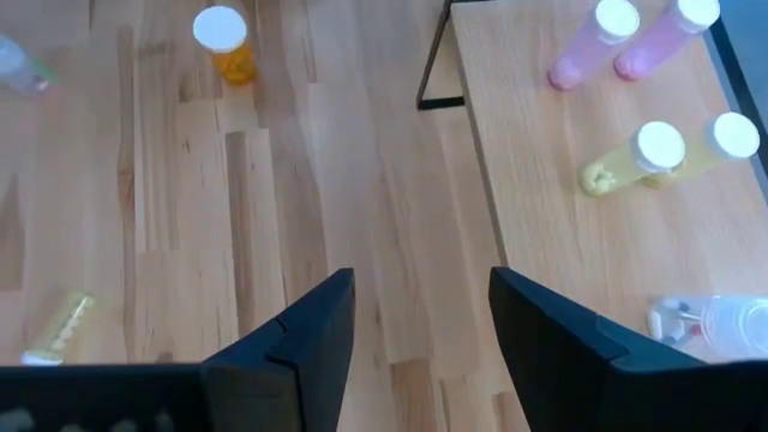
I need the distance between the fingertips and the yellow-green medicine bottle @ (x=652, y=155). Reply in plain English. Close to 16.3 centimetres.
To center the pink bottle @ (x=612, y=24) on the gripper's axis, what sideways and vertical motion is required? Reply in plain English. The offset is 11.4 centimetres right and 8.1 centimetres up.
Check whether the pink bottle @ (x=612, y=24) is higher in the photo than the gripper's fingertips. Yes.
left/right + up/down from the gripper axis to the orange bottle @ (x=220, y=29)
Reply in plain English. To line the gripper up with the orange bottle @ (x=220, y=29) in its own frame, it should move 16.7 centimetres left and 9.2 centimetres up.
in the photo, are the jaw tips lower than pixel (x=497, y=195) Yes.
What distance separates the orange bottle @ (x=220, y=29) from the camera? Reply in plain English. It's 35.0 centimetres away.
